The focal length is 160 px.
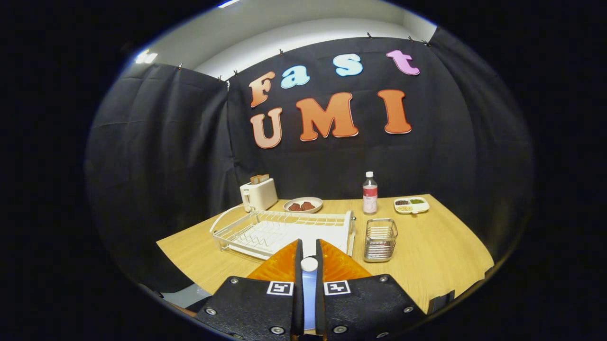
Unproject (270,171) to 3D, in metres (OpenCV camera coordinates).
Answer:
(-0.267, -0.041, 1.068)

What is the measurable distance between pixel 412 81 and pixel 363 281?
107.1 centimetres

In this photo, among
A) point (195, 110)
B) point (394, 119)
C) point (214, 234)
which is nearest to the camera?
point (214, 234)

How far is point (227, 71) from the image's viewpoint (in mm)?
964

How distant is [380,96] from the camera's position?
0.70 metres

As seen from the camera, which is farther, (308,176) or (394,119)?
(308,176)

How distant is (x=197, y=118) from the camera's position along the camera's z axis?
2.752ft

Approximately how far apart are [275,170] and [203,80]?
1.07 m

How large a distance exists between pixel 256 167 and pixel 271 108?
50.2cm

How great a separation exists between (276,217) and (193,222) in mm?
695

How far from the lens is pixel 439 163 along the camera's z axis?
64.7 cm

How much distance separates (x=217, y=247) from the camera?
39.3cm

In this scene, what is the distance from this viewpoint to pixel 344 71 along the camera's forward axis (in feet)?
2.39

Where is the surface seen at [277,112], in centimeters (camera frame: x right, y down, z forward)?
(-20.7, -49.5, 94.5)

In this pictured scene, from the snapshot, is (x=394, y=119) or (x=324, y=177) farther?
(x=324, y=177)

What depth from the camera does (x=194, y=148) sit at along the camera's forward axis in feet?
2.81

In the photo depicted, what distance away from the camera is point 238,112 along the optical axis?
40.51 inches
